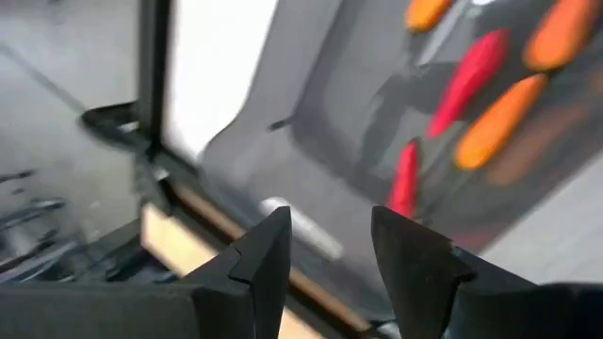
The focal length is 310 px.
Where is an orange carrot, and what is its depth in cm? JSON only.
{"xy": [488, 133], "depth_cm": 16.0}
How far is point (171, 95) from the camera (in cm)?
29.6
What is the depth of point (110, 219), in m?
2.53
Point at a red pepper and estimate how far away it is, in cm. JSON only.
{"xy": [482, 60], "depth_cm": 15.3}
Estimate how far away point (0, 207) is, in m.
3.01
